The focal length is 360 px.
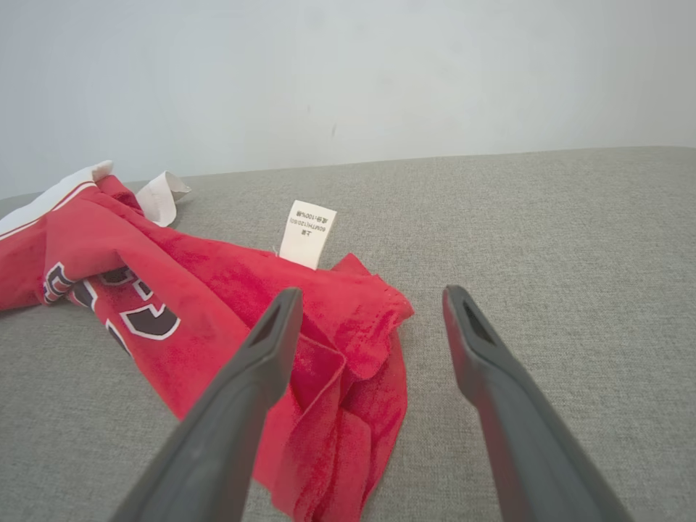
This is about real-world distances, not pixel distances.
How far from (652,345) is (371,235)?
0.180 metres

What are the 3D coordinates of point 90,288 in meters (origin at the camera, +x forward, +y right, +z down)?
(0.214, -0.146, 0.016)

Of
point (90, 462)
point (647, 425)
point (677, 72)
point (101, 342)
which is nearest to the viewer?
point (647, 425)

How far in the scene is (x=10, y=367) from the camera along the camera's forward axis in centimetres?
22.2

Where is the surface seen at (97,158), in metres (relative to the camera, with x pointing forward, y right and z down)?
(0.684, -0.444, -0.182)

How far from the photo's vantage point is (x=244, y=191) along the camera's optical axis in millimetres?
380

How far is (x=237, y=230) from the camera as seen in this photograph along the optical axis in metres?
0.305

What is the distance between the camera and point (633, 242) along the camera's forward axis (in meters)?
0.213

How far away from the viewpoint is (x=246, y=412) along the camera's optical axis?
0.232 feet

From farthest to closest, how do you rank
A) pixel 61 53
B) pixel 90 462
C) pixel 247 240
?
pixel 61 53 > pixel 247 240 > pixel 90 462

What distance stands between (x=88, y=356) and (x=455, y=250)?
23.4 centimetres

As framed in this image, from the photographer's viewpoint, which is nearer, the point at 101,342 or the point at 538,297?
the point at 538,297

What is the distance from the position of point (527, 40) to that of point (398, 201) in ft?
1.097

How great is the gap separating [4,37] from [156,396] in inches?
29.05

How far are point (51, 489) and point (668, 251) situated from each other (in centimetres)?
35.8

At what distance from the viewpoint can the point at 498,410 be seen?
6.6 cm

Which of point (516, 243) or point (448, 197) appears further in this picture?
point (448, 197)

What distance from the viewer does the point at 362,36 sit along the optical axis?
19.41 inches

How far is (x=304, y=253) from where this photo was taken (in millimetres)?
196

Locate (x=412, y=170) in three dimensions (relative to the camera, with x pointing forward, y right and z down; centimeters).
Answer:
(36.8, 6.7, -9.3)

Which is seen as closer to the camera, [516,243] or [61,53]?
[516,243]

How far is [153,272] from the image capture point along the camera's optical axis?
0.192 m

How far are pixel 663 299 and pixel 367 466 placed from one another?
0.181 metres
